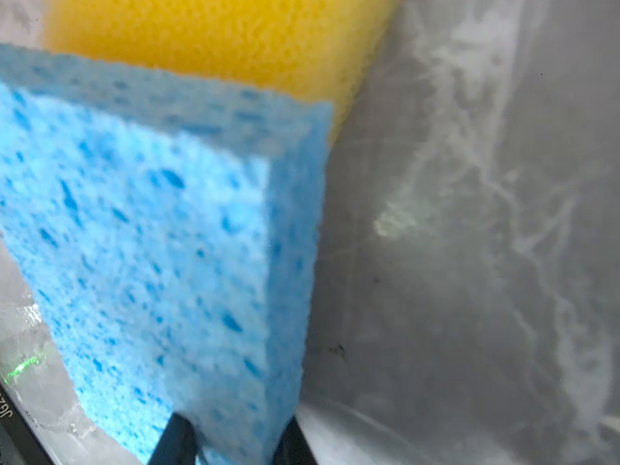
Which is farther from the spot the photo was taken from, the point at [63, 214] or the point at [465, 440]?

point at [465, 440]

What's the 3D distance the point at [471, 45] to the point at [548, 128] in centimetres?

1.9

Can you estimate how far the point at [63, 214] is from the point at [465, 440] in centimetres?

9.8

